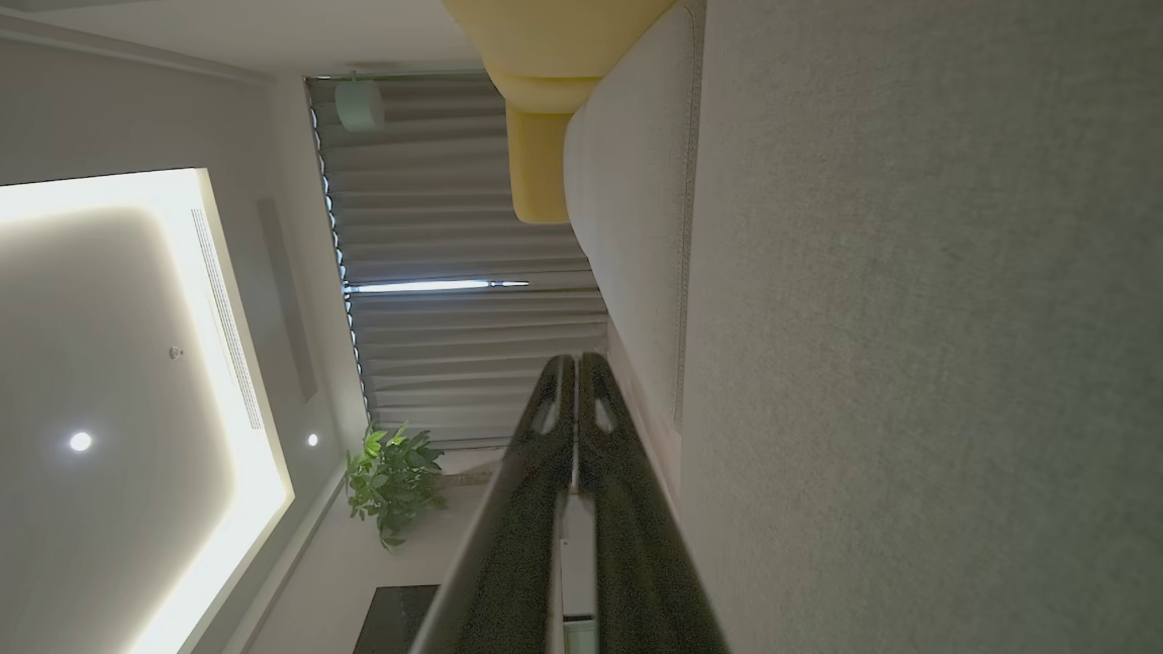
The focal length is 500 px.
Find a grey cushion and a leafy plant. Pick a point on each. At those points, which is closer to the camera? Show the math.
Grey cushion: at (632, 131), depth ≈ 70.8 cm
Leafy plant: at (393, 470), depth ≈ 333.9 cm
Compare the depths: 70.8 < 333.9
Answer: grey cushion
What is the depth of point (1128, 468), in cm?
10.0
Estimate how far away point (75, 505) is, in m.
1.764
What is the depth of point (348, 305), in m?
3.818
